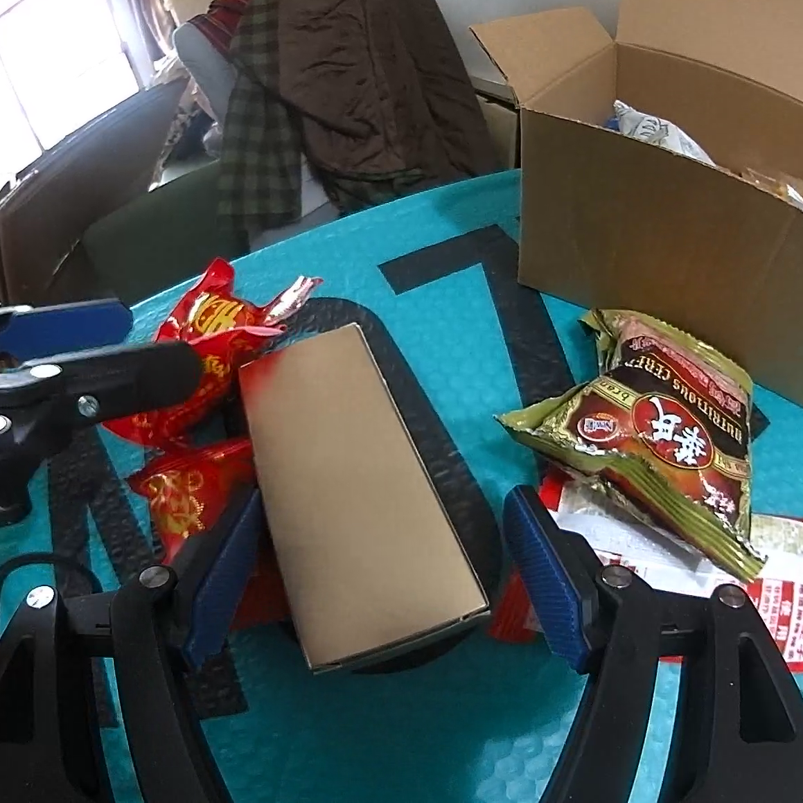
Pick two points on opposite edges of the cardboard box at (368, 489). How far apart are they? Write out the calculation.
Actual size ~ 4.3 cm
Endpoints: (270, 530), (424, 467)
Size in the image = sqrt((424 - 270)**2 + (530 - 467)**2) = 166 px
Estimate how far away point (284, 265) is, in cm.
22.6
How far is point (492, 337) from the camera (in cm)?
17.6
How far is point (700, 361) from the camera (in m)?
0.117
